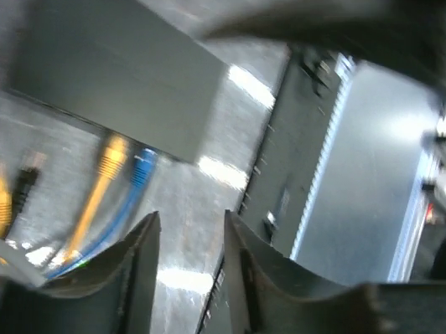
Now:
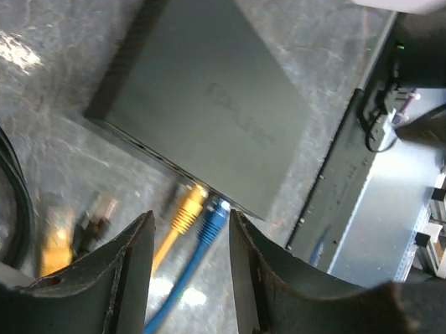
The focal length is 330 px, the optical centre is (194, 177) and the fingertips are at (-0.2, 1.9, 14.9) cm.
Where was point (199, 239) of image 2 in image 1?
[132, 184]
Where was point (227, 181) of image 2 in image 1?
[147, 133]
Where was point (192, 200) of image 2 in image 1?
[114, 149]
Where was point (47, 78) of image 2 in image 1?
out of view
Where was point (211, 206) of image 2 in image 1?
[137, 155]
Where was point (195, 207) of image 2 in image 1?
[119, 155]
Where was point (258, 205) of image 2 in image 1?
[183, 150]
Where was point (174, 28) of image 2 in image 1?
[57, 11]
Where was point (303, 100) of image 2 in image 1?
[214, 58]
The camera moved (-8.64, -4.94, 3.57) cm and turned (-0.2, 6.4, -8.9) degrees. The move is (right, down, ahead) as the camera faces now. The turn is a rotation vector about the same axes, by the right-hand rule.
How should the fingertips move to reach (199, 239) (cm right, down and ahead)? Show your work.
Same point in image 1: (132, 184)
Lens distortion: small
With the camera's turn undone = (132, 184) rotated by (0.2, -6.4, 8.9) degrees = (93, 170)
Disparity in x = 93 − 199 = -106 px
Pixels from centre = 93 − 194 = -101 px
Depth = (focal length × move right − pixels from centre × move ahead) ÷ disparity = (330 × (-8.64) − (-101) × 3.57) ÷ (-106) = (-2851.2 − (-360.57)) ÷ (-106) = -2490.63 ÷ (-106) = 23.5 cm
Right of the camera = (x − centre x) × depth ÷ focal length = (199 − 194) × 23.5 ÷ 330 = 0.4 cm
Down from the camera = (y − centre y) × depth ÷ focal length = (239 − 177) × 23.5 ÷ 330 = 4.4 cm
From the fingertips = (right, down, depth) − fingertips = (0.4, 4.4, 23.5) − (-0.2, 1.9, 14.9) = (0.6, 2.5, 8.6) cm
Between the fingers? no
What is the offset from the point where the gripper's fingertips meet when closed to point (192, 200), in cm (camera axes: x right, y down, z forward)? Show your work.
Same point in image 1: (114, 149)
Lens distortion: small
With the camera's turn undone = (114, 149) rotated by (0.2, -6.4, 8.9) degrees = (79, 132)
Disparity in x = 79 − 192 = -113 px
Pixels from centre = 79 − 194 = -115 px
Depth = (focal length × move right − pixels from centre × move ahead) ÷ disparity = (330 × (-8.64) − (-115) × 3.57) ÷ (-113) = (-2851.2 − (-410.55)) ÷ (-113) = -2440.65 ÷ (-113) = 21.6 cm
Right of the camera = (x − centre x) × depth ÷ focal length = (192 − 194) × 21.6 ÷ 330 = -0.1 cm
Down from the camera = (y − centre y) × depth ÷ focal length = (200 − 177) × 21.6 ÷ 330 = 1.5 cm
From the fingertips = (right, down, depth) − fingertips = (-0.1, 1.5, 21.6) − (-0.2, 1.9, 14.9) = (0.1, -0.4, 6.7) cm
Between the fingers? no
